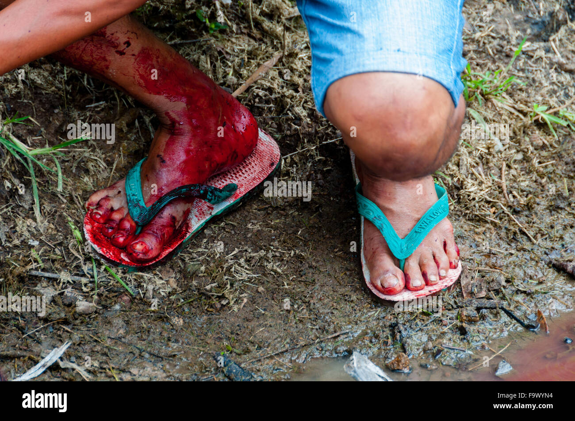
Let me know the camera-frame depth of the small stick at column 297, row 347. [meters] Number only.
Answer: 0.628
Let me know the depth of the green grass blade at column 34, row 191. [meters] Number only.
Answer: 0.701
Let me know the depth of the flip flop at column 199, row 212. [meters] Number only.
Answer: 0.715
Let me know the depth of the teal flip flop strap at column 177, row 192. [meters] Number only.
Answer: 0.681
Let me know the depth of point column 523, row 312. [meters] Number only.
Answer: 0.658
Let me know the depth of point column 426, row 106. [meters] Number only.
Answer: 0.528
